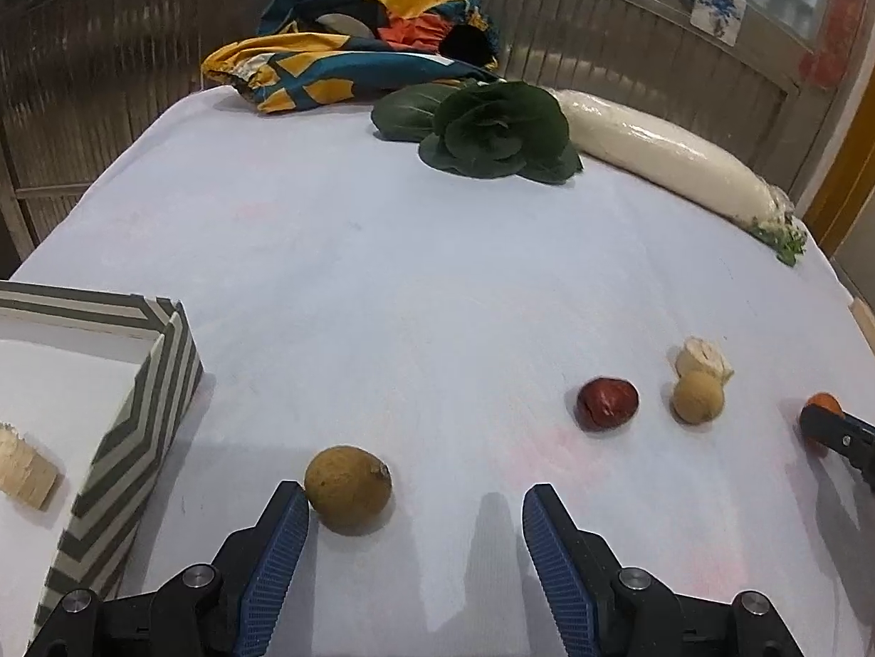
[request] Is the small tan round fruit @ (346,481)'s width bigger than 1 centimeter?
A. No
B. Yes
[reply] B
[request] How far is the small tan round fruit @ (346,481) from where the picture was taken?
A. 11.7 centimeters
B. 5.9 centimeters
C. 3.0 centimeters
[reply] A
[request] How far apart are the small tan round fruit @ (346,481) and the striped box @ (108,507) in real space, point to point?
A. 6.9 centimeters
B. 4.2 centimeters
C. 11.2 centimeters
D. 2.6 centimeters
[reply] A
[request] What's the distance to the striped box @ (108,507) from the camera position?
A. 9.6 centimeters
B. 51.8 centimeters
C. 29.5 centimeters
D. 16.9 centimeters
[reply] A
